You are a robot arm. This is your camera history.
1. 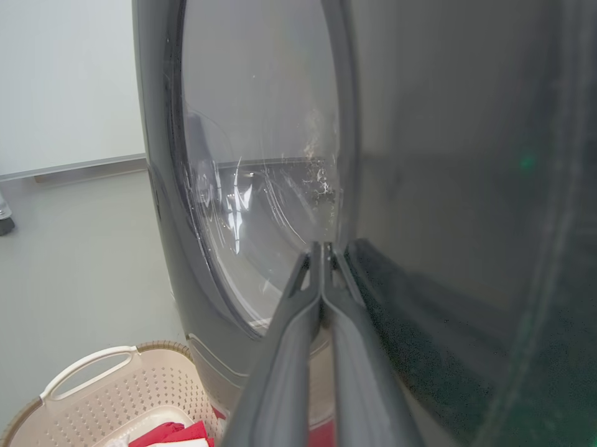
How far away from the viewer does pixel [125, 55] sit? 85.9 cm.
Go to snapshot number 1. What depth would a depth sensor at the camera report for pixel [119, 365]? 40.2 cm.
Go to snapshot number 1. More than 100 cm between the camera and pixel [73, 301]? No.
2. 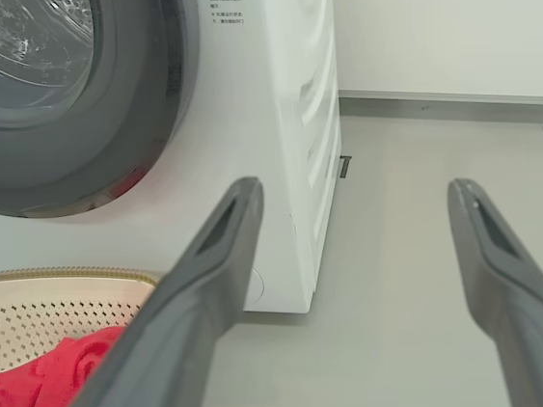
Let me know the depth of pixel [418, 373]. 56.7 cm.
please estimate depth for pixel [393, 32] 91.3 cm.
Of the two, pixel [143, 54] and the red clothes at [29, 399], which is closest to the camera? Pixel [143, 54].
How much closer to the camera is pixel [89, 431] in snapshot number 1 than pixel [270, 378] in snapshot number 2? 19.1 cm.
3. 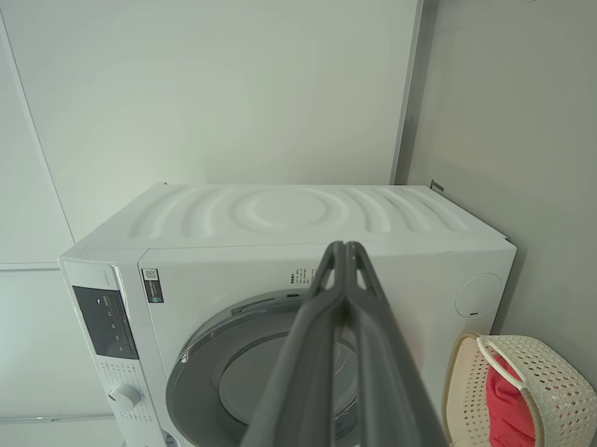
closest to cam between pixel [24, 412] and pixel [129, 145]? Pixel [129, 145].
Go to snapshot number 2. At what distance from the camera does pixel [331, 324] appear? 63.9 cm.
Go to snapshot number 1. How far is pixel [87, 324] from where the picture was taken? 56.8 cm.
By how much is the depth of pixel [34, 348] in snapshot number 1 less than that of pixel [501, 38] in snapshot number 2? 35.1 cm.
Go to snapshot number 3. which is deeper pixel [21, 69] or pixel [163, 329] Pixel [21, 69].
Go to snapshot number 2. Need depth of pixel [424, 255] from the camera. 71.6 cm.
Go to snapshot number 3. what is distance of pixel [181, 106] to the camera 65.3 cm.
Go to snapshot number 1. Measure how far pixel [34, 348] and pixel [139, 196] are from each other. 52.3 cm.
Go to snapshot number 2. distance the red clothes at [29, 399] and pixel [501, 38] 92.1 cm.
